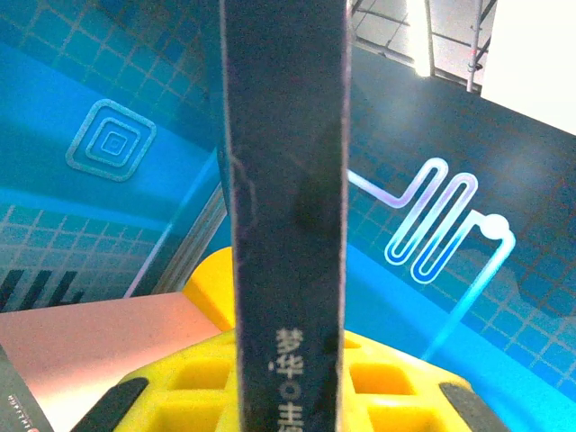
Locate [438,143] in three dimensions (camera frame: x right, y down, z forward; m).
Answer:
(0.264, -0.126, 0.610)

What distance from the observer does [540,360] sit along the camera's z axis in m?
0.506

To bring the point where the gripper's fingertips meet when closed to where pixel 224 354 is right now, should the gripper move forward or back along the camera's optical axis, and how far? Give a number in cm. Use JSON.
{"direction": "back", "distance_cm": 2.0}

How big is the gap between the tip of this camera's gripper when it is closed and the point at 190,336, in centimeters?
37.1

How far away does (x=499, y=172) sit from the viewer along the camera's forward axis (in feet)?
1.847

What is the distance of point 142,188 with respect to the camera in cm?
62.1

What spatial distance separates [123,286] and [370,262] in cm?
49.8

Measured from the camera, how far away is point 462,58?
3.041 meters

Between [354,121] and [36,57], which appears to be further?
[354,121]

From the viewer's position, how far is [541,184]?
53.6cm

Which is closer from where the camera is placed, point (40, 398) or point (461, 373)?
point (40, 398)

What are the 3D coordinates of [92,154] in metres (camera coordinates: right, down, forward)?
(-0.291, -0.091, 0.518)

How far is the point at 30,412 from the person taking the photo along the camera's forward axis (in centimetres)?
20.8

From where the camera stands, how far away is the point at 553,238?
52.0 centimetres

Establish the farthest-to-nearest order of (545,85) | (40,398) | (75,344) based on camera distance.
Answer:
1. (545,85)
2. (75,344)
3. (40,398)

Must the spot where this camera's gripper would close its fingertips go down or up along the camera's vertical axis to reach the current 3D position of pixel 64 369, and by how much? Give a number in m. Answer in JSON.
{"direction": "down", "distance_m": 0.090}

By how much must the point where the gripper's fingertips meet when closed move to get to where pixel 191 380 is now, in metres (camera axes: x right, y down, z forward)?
(-0.021, -0.001, -0.023)

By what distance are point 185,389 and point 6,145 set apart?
19.83 inches

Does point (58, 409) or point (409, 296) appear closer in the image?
point (58, 409)

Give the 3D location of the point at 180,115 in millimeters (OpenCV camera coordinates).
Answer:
(-184, -171, 598)

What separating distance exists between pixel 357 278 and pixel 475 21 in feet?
8.289

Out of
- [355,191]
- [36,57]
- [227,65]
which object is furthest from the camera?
[355,191]

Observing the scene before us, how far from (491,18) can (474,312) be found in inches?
102.91

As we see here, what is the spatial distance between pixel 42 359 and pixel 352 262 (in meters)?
0.486

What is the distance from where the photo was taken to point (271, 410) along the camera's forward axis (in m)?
0.049

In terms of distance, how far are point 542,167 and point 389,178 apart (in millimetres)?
233

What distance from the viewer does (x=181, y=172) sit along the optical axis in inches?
26.37
